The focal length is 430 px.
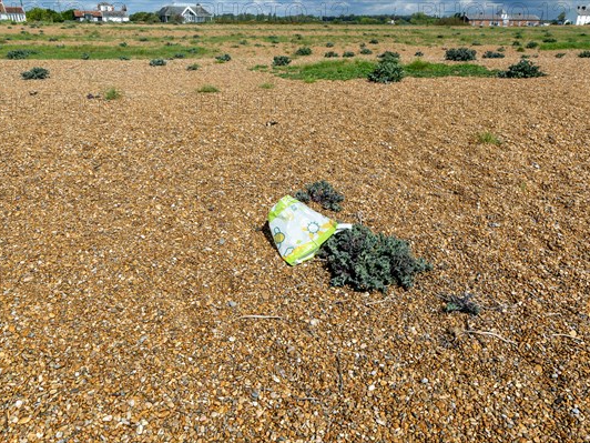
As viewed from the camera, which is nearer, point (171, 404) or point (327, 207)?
point (171, 404)

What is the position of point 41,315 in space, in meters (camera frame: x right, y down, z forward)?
(-2.83, 1.05, 4.83)

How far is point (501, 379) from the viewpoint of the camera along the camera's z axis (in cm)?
410

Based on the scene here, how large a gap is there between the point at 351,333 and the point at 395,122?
7105 mm

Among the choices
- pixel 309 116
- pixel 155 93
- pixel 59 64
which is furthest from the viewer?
pixel 59 64

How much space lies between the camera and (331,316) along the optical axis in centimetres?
491

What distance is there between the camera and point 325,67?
63.3 ft

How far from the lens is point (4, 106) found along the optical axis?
11699 mm

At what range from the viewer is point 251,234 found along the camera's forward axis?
20.9 feet

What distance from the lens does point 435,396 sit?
12.9 feet

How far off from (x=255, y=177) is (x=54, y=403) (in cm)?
495

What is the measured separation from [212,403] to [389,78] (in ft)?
45.1

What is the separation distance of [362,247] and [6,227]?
528 centimetres

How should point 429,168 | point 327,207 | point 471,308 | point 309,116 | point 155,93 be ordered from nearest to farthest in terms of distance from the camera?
1. point 471,308
2. point 327,207
3. point 429,168
4. point 309,116
5. point 155,93

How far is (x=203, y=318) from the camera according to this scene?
487 cm

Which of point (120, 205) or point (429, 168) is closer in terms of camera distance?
point (120, 205)

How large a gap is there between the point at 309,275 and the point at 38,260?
363 cm

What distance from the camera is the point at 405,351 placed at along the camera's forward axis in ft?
14.5

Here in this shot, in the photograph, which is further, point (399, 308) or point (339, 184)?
point (339, 184)

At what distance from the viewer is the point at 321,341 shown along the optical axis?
4.58m

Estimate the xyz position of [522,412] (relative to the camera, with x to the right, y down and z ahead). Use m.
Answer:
(2.04, 1.71, 3.76)

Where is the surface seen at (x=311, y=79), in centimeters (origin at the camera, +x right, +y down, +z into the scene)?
(62, -539, 1613)

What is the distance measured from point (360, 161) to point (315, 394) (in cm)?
547
